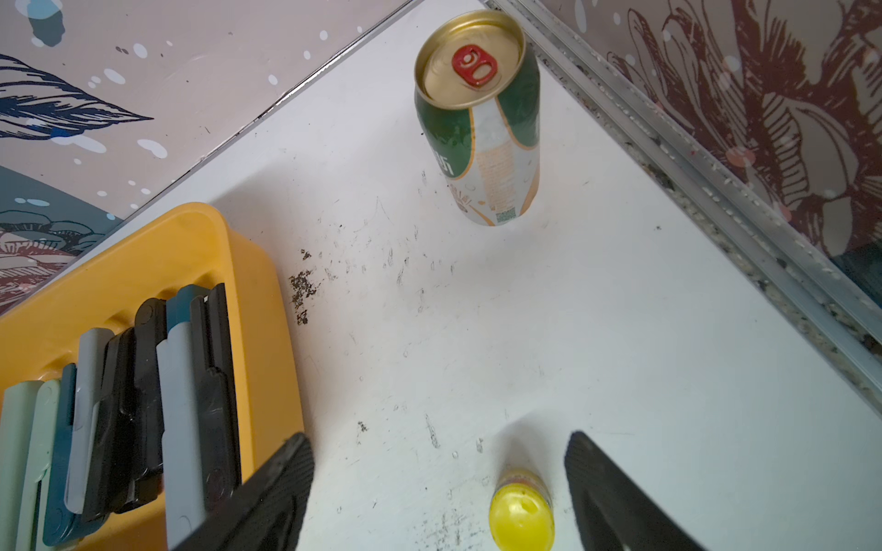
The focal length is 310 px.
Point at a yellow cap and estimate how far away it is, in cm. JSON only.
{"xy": [520, 515], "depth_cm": 16.0}
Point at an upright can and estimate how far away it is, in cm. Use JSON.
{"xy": [477, 119], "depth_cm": 14.4}
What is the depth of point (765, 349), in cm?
17.7
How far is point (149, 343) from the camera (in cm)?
27.2
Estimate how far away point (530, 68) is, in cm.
14.3
